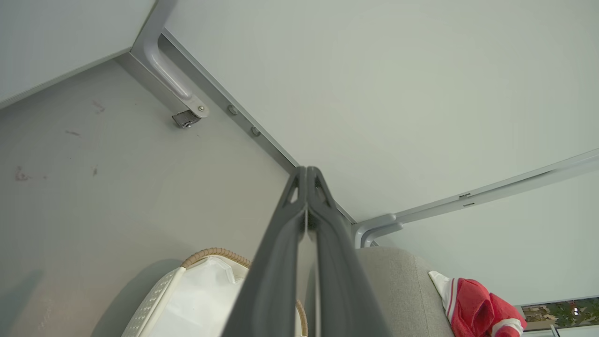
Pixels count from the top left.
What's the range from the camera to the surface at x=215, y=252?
37.0 cm

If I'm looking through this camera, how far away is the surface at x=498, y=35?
45.0 cm

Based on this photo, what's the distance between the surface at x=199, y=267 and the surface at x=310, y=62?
50.0 cm

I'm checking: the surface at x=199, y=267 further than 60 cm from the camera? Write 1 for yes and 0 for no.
0

